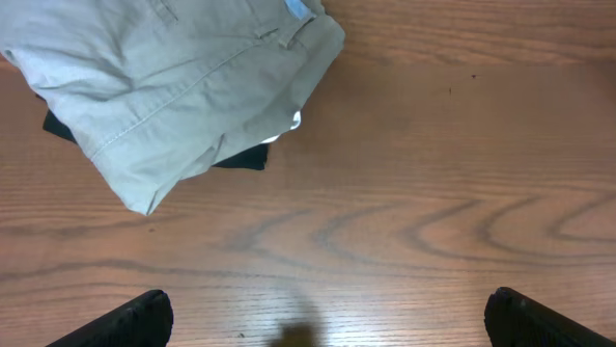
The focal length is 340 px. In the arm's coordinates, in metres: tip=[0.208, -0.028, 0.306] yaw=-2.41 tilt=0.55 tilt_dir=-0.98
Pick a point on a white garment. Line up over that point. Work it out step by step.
White garment: at (174, 79)
Where the gripper would land: (304, 238)
Offset right in the image ≈ -0.114 m
Offset up in the image ≈ 0.138 m
Image right, in the arm's axes = (cos(yaw), sin(yaw)) = (cos(-2.41), sin(-2.41)) = (-0.744, -0.668)
Image up, in the arm's axes = (-sin(yaw), cos(yaw)) = (0.668, -0.744)
Move = offset right × image right + offset up × image up = -0.114 × (-0.744, -0.668) + 0.138 × (0.668, -0.744) = (0.177, -0.027) m
New position = tip + move = (0.208, -0.028) + (0.177, -0.027) = (0.385, -0.055) m
Length of the move = √(0.177² + (-0.027)²) = 0.179 m
Lined up to begin with (within 0.02 m)? 0.179 ≥ 0.02, so no
